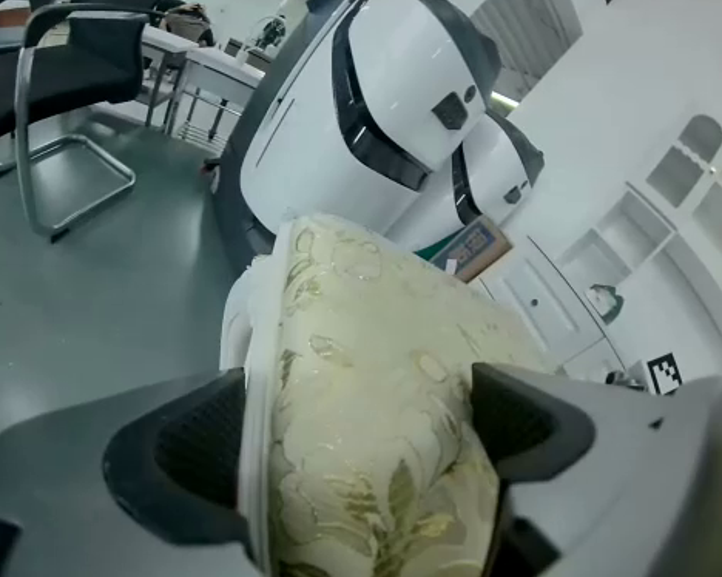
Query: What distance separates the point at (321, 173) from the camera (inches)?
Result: 22.2 inches
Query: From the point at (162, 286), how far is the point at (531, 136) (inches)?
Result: 83.2 inches
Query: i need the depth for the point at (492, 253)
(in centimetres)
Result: 74.6 centimetres
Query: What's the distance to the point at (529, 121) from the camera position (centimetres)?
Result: 116.2 centimetres
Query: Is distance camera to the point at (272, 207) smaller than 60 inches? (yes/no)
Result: yes
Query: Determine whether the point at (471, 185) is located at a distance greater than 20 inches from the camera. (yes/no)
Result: yes
